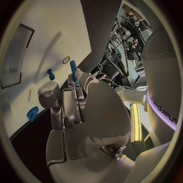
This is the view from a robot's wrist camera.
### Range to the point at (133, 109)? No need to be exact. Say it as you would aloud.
forty-nine centimetres

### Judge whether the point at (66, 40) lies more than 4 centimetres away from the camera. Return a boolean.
true

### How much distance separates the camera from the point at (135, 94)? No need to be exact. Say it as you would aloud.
thirty-one centimetres

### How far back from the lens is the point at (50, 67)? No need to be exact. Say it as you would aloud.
ten centimetres

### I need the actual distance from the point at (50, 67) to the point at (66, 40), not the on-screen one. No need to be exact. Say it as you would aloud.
six centimetres

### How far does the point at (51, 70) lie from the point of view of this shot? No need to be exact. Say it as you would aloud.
eleven centimetres

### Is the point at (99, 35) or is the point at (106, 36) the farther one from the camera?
the point at (106, 36)

